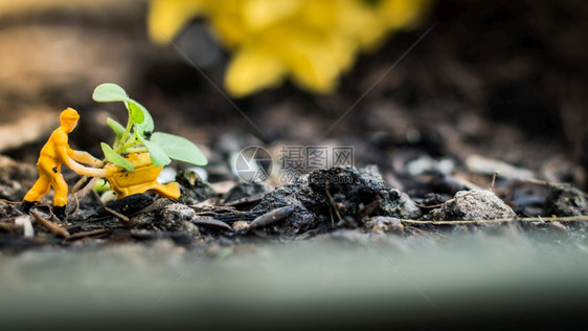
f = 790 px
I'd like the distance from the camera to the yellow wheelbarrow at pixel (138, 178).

0.142 meters

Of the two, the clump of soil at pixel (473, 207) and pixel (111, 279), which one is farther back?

The clump of soil at pixel (473, 207)

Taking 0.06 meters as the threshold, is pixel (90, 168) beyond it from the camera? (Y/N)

Y

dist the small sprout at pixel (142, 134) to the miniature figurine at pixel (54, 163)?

0.016 meters

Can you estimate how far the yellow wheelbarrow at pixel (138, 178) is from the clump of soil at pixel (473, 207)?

0.060 meters

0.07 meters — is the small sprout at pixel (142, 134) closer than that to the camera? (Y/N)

N

